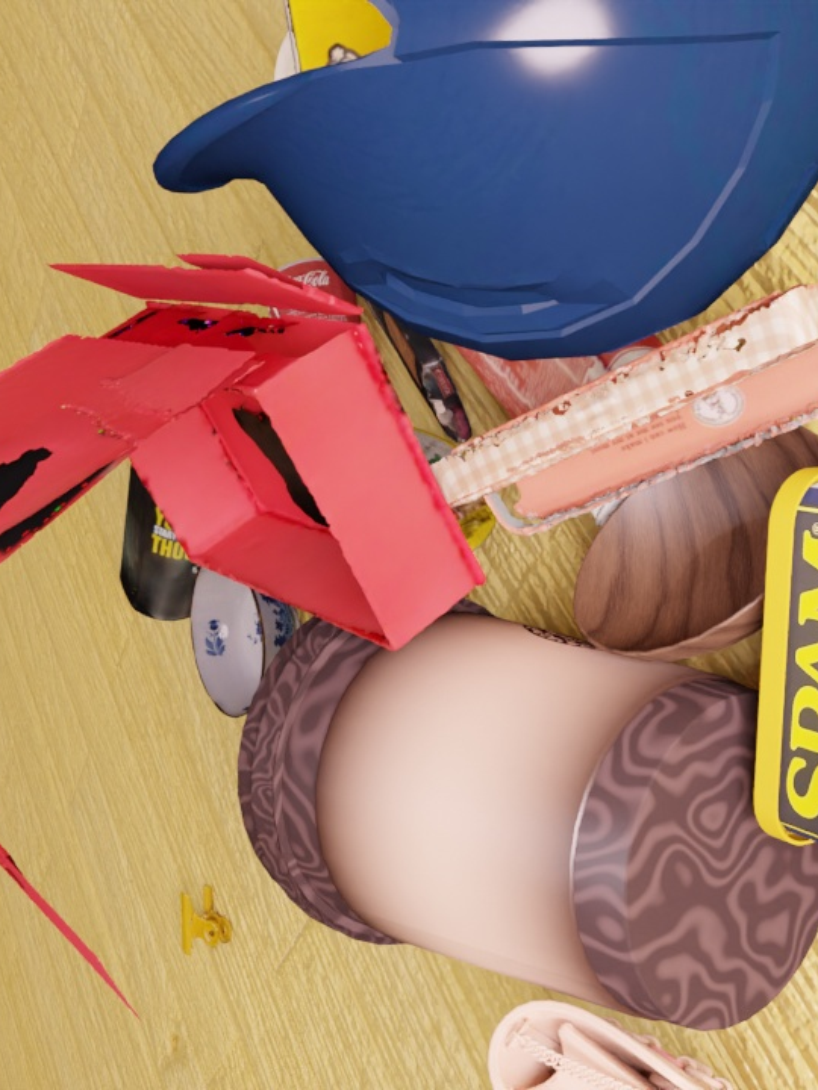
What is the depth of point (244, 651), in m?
0.930
